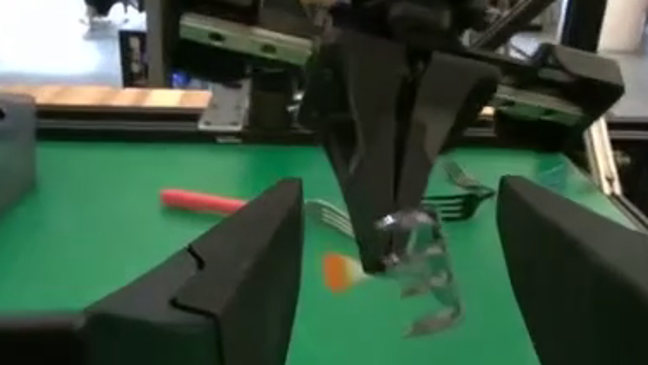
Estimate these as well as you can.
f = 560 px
How far should the end effector advance along its axis to be level with the red handle at [198, 202]? Answer in metres.
Answer: approx. 0.355 m
lateral offset of the red handle at [198, 202] from the gripper fingers? Answer in metres.
Answer: left 0.152 m
